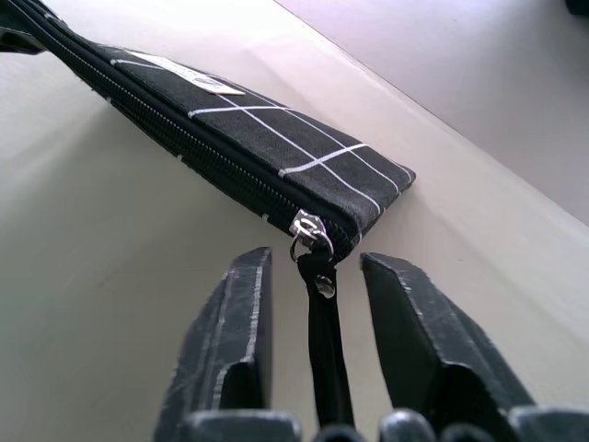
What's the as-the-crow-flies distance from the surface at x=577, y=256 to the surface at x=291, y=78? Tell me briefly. roughly 193 millimetres
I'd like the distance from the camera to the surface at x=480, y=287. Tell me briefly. Roughly 170 millimetres from the viewpoint.
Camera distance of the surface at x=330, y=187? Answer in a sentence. The depth is 112 millimetres.
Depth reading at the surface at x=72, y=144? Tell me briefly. 227 millimetres from the camera.
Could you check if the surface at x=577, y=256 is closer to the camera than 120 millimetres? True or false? false
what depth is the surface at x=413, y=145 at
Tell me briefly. 214 millimetres or so.
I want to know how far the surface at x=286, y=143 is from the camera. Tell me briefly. Looks like 131 millimetres.
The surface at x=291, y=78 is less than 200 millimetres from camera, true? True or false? false
